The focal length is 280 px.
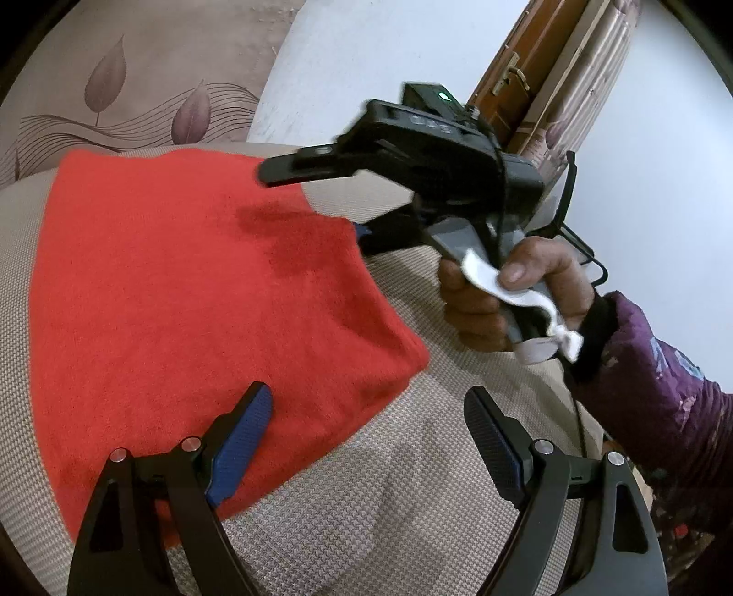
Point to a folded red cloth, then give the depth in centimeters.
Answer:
[192, 294], 12.3 centimeters

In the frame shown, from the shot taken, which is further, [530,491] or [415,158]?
[415,158]

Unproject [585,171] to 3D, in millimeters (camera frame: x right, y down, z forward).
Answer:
(1117, -706, 985)

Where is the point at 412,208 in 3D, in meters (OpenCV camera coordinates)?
(0.032, -0.074, 0.194)

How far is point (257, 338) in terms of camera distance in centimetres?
12.8

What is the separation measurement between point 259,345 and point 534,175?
18.1cm

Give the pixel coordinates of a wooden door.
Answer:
[518, 78]

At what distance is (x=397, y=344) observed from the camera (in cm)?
14.4

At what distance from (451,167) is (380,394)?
0.416ft

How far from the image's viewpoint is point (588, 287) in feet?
0.495

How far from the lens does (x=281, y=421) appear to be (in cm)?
11.0

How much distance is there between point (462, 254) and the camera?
160 millimetres

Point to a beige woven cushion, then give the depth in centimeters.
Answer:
(390, 514), 10.6 centimeters

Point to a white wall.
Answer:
(367, 55)

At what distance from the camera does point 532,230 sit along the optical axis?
1220mm

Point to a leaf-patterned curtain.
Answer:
(137, 83)

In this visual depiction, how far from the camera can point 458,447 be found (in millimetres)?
150

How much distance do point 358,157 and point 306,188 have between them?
19.1 cm

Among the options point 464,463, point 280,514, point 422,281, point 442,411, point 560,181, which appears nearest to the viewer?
point 280,514

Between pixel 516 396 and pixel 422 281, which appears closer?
pixel 516 396

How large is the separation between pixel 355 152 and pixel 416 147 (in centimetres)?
3.1

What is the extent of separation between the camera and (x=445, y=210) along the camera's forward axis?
17.4 cm
